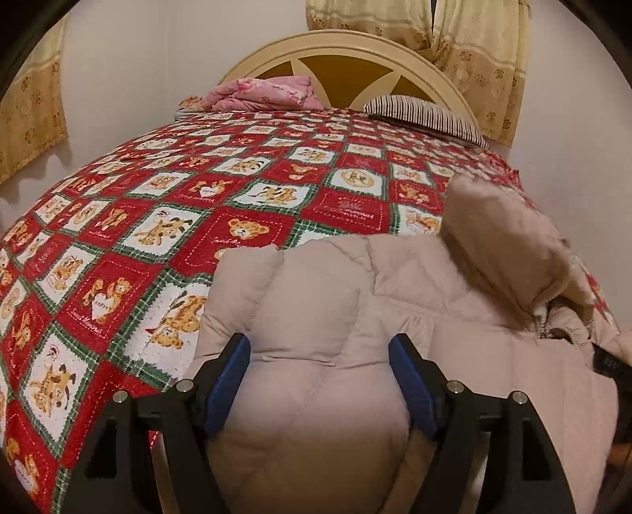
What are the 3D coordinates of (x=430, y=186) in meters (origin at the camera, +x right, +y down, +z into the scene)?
(0.191, -0.146, 0.366)

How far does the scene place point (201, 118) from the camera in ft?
2.569

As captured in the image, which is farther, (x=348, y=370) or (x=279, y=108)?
(x=279, y=108)

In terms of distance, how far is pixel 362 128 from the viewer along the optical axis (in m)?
0.726

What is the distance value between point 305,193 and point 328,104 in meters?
1.304

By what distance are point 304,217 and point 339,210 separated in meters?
0.043

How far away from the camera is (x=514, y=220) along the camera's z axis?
0.122m

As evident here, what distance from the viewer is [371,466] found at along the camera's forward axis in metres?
0.071

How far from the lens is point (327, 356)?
109mm

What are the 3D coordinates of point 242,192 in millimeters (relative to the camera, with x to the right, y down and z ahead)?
(-93, -95, 272)

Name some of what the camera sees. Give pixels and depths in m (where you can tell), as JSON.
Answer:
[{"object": "striped pillow", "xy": [427, 115], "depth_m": 0.870}, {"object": "beige quilted puffer jacket", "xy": [454, 301], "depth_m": 0.150}, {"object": "cream headboard", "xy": [348, 44]}, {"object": "folded pink blanket", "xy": [265, 93], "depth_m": 0.851}]

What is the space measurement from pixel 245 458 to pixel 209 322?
0.236ft

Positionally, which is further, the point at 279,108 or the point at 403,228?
the point at 279,108

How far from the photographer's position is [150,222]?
213 millimetres

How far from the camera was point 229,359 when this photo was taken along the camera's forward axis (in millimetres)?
87

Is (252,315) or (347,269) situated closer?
(252,315)

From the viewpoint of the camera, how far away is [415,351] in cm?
9.7

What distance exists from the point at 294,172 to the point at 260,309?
266mm
